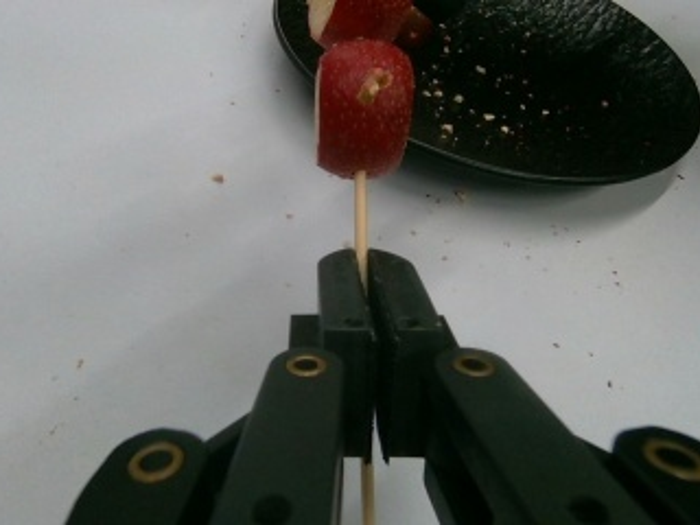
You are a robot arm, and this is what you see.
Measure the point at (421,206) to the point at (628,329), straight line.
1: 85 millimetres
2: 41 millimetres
1
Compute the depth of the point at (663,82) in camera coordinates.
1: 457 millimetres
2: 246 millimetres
2
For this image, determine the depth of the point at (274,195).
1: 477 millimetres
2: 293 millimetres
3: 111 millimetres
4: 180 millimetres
4
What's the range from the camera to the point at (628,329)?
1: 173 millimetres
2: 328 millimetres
1
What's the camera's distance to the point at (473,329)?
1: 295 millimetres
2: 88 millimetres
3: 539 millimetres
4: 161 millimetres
4
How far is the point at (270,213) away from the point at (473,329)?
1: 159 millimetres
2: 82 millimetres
2
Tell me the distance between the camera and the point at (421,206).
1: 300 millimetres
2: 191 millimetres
2
